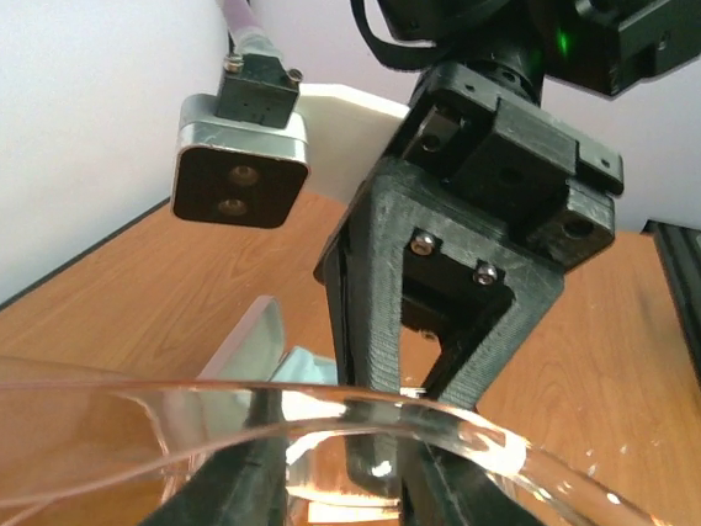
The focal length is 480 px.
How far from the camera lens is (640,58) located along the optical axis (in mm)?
195

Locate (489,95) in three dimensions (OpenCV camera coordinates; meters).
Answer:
(0.039, -0.047, 0.134)

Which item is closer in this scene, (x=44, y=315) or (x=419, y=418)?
(x=419, y=418)

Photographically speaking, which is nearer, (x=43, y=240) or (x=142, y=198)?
(x=43, y=240)

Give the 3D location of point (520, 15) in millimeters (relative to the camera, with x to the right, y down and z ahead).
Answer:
(74, -108, 208)

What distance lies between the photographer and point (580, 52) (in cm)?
20.5

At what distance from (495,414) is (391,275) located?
35.6 centimetres

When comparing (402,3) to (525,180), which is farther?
(402,3)

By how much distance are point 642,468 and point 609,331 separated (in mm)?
178

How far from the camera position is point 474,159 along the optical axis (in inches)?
5.38

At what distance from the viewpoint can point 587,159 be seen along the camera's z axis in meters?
0.136

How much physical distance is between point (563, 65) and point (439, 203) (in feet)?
0.417

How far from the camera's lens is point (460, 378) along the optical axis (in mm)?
135

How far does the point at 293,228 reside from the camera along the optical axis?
0.694m

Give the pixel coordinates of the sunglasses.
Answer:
(476, 439)

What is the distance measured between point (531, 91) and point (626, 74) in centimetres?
4.1

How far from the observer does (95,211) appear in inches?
25.95

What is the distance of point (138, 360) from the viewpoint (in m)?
0.465
